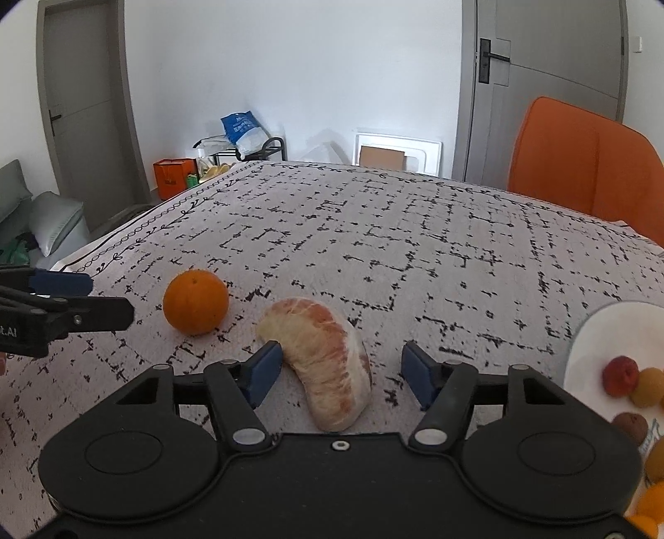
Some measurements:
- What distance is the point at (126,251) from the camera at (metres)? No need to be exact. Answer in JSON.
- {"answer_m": 0.26}
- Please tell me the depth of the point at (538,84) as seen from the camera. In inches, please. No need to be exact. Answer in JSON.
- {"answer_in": 41}
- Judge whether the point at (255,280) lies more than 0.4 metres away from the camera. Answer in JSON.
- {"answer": false}
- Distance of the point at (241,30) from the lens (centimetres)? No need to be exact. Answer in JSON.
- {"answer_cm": 140}
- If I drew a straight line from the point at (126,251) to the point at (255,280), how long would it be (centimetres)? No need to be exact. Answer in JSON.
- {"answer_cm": 17}
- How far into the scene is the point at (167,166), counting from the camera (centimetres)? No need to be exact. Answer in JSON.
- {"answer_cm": 202}
